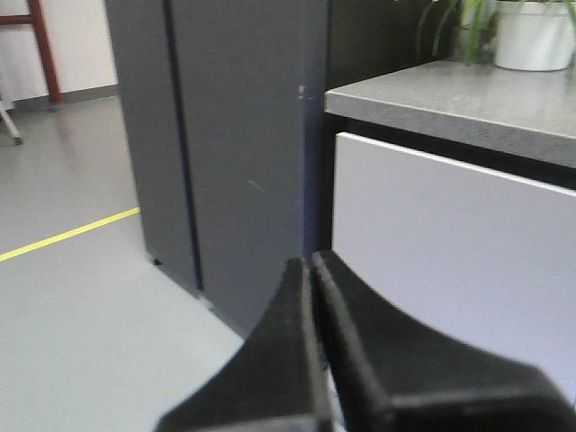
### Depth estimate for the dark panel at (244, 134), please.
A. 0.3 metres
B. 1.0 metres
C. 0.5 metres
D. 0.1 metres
B

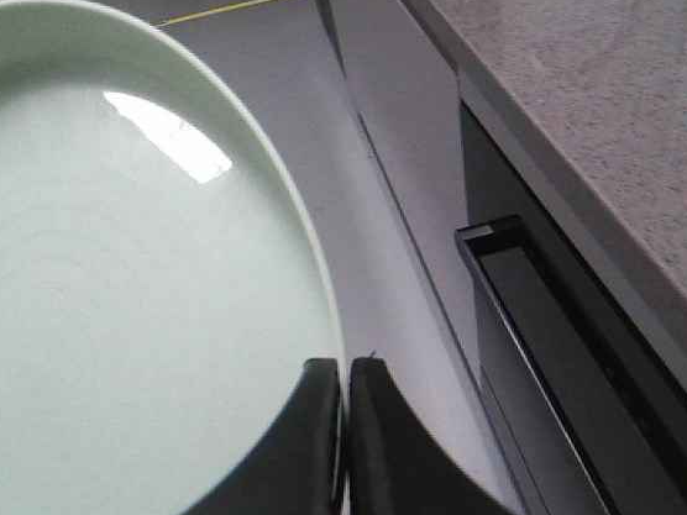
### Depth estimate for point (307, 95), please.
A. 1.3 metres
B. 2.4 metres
B

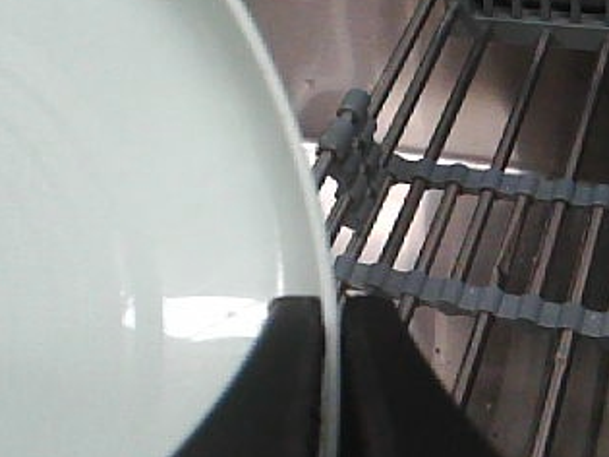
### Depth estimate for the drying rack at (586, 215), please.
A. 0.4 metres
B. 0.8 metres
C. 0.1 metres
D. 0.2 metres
A

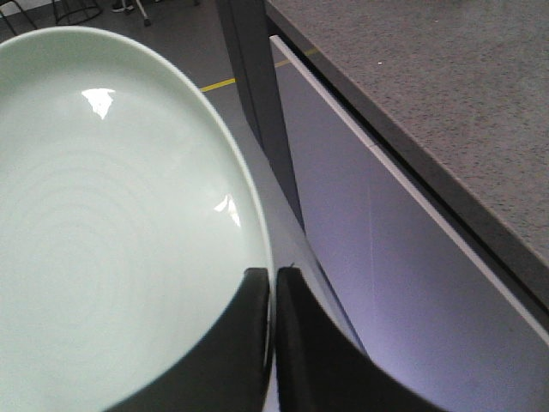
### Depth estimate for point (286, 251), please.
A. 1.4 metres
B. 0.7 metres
A

